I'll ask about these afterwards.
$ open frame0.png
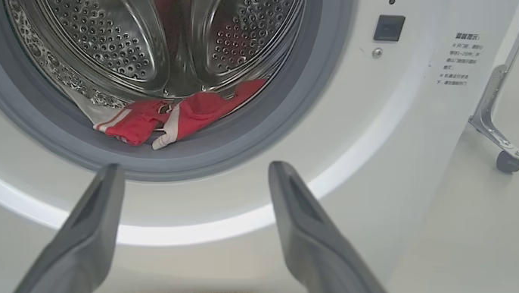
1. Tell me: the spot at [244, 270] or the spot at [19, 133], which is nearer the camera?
spot at [19, 133]
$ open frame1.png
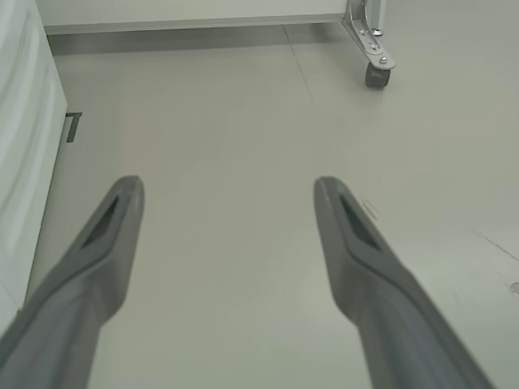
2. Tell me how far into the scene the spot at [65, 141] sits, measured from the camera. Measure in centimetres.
72.2
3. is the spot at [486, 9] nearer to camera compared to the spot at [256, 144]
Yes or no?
no
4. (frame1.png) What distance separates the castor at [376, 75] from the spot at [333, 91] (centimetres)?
8.3
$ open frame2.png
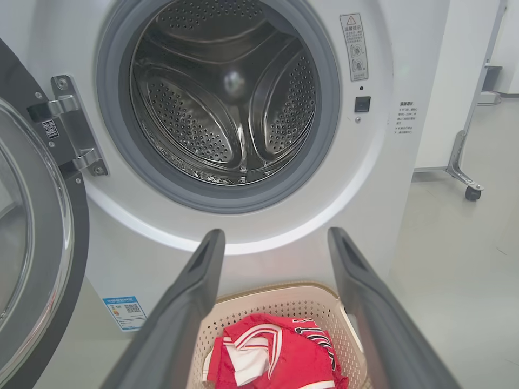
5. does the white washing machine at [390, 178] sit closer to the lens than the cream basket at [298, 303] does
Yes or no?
yes
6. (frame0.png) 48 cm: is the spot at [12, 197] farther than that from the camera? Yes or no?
no
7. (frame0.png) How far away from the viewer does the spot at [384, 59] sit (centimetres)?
32.6
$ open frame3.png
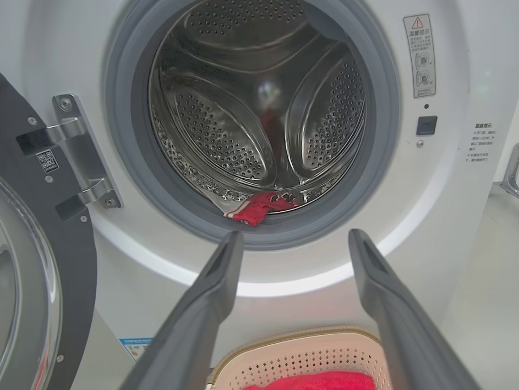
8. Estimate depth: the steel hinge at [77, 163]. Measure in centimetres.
34.6
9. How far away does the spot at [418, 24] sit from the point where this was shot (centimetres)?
24.1
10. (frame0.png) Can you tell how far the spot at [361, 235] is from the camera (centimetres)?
44.8
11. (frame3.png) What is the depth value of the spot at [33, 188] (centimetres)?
28.3
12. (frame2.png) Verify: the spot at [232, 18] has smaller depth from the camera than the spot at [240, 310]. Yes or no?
yes
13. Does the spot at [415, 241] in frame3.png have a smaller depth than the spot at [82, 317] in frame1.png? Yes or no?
no
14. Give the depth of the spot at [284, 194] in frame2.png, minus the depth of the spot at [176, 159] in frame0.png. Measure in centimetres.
7.6
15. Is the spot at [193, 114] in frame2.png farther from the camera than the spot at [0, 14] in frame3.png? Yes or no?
yes
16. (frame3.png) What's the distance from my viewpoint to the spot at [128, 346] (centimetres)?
49.6
